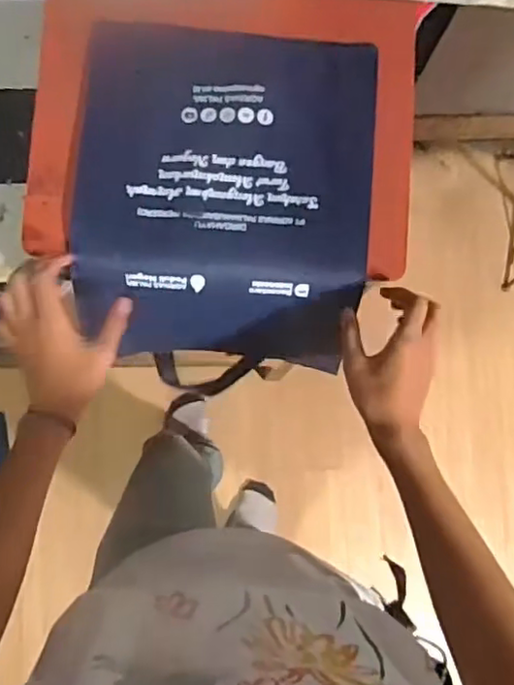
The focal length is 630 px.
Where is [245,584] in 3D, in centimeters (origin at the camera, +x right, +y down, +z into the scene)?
(-1.0, 21.0, 53.2)

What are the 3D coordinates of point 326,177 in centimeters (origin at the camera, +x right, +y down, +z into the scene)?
(7.0, -16.7, 64.9)

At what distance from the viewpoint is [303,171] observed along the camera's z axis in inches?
25.60

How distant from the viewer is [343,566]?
1490 millimetres

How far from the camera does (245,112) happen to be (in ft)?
2.151

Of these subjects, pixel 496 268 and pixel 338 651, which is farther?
pixel 496 268

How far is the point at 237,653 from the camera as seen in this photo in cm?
41.8

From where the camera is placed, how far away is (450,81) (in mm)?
1695

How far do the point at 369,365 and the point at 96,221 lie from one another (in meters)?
0.307

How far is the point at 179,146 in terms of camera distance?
65.0cm

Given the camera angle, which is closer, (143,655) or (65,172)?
(143,655)

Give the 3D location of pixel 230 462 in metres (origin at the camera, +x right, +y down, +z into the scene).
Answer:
(-0.066, 0.298, 1.532)

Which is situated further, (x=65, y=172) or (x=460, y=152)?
(x=460, y=152)

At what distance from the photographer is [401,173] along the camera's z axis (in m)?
0.659

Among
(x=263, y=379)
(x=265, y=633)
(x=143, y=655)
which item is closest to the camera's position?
(x=143, y=655)

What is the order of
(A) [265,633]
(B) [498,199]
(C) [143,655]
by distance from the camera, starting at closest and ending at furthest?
(C) [143,655] → (A) [265,633] → (B) [498,199]

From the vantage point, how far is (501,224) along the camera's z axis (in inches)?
67.89

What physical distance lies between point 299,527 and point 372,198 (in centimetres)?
106.0

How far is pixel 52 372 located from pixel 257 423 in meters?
1.048

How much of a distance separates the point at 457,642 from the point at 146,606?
9.65 inches

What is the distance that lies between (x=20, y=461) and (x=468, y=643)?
39.0cm

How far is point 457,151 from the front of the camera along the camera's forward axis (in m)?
1.746

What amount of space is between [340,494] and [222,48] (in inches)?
44.42
